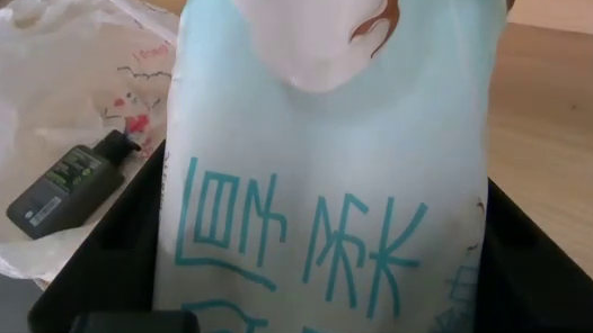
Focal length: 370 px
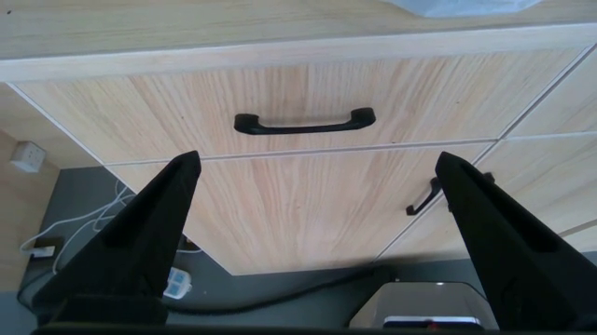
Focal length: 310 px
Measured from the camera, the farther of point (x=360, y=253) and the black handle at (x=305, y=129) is point (x=360, y=253).
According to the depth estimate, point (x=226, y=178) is 0.381 m from the camera.
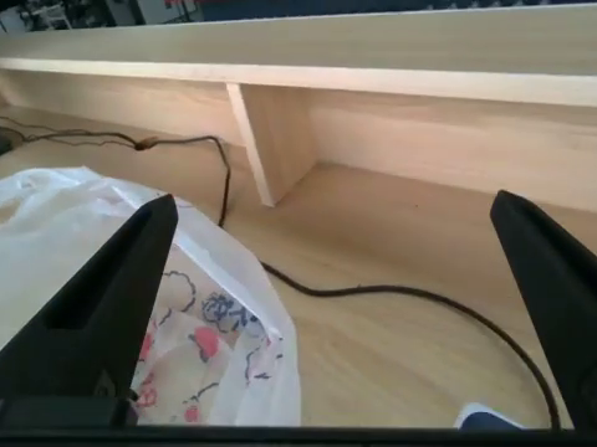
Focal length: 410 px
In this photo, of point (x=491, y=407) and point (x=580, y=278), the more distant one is point (x=491, y=407).
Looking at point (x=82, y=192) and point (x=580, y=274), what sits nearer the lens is point (x=580, y=274).
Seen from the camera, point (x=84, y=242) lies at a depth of 0.348 m.
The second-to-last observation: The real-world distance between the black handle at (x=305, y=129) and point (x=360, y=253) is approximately 0.594 m.
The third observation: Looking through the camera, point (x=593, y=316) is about 0.078 m away.
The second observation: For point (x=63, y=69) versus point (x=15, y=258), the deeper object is point (x=15, y=258).
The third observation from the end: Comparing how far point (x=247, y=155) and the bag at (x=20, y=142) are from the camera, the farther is the bag at (x=20, y=142).
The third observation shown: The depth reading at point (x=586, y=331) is 0.080 m.
